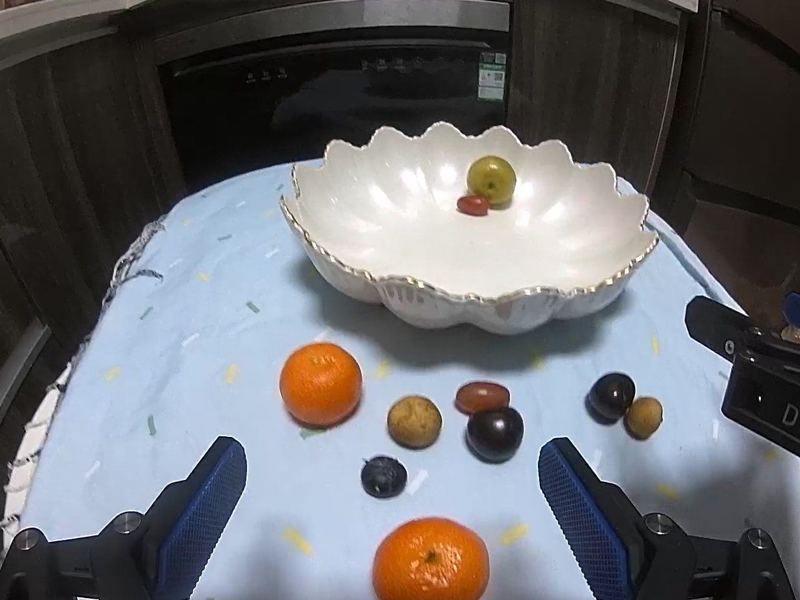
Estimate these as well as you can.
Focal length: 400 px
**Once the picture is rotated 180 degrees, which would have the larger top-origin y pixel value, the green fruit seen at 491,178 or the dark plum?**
The green fruit

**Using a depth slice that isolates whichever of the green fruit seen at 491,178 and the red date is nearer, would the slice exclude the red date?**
No

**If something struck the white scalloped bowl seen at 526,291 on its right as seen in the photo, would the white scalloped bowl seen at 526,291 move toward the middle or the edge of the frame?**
The middle

